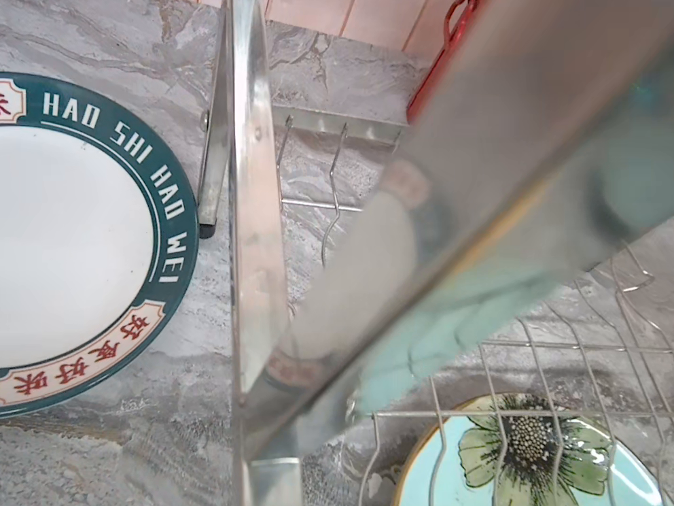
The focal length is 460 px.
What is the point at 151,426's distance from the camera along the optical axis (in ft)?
0.703

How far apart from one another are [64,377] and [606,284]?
40.4 cm

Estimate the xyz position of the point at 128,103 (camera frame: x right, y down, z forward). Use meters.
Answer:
(-0.151, -0.100, 0.318)

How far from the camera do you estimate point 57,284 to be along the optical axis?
0.760ft

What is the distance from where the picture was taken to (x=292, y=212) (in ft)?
1.059

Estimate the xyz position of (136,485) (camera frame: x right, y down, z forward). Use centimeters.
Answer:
(-9.5, 10.4, 19.8)

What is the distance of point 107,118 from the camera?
0.278 metres

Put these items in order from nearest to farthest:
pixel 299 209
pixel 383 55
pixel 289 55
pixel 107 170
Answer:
1. pixel 107 170
2. pixel 299 209
3. pixel 289 55
4. pixel 383 55

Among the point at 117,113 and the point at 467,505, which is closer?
the point at 467,505

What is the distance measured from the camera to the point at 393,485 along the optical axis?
24.7 centimetres

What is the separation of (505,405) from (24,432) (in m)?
0.260

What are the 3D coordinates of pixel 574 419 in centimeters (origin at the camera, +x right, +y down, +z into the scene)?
(14.2, 9.6, 29.7)

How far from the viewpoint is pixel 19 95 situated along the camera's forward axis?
0.874ft

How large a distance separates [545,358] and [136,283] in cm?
27.9

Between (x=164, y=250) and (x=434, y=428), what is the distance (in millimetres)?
182

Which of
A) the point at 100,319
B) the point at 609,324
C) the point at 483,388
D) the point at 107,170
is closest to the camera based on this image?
the point at 100,319

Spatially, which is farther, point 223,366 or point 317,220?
point 317,220

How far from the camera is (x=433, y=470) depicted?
244 mm

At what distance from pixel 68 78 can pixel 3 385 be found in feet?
0.704

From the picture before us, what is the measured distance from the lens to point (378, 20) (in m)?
0.477

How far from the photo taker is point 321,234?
0.321 metres

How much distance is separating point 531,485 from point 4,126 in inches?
14.76
